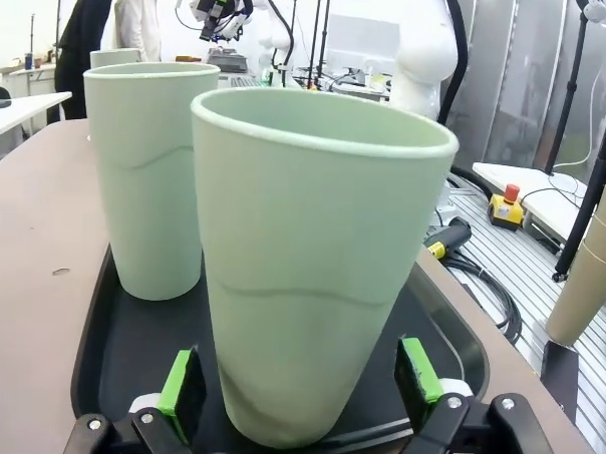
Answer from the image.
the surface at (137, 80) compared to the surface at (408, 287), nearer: The surface at (137, 80).
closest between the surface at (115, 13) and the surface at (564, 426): The surface at (564, 426).
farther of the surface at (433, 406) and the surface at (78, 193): The surface at (78, 193).
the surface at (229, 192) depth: 3.4 inches.
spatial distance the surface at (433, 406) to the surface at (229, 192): 3.4 inches.
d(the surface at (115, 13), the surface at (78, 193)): 81.2 inches.
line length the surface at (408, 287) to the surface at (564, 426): 6.8 inches.
